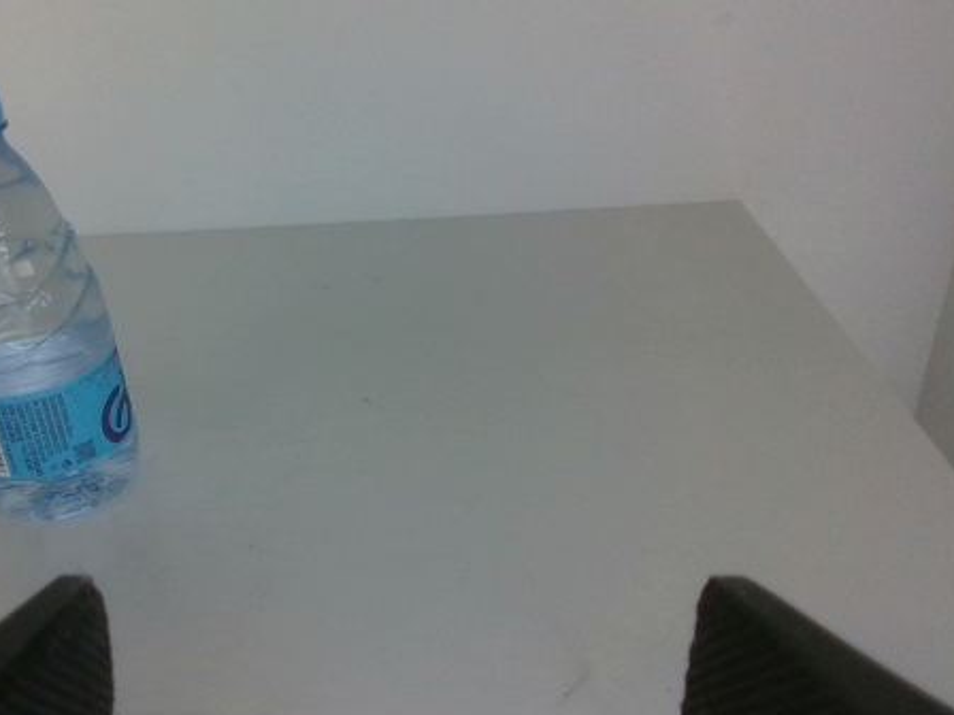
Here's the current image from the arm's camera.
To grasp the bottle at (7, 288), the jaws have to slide left.
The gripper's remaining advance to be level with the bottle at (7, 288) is 22.4 cm.
